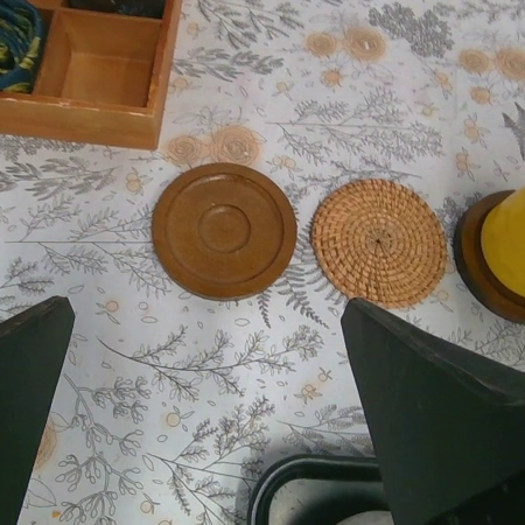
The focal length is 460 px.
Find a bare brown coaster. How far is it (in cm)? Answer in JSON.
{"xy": [224, 231], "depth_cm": 34.4}
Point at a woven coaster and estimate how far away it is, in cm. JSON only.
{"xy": [379, 243], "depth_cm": 35.1}
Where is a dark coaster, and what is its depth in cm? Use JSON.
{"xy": [481, 278], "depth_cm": 33.9}
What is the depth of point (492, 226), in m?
0.334
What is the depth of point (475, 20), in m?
0.443
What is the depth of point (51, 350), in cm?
13.4
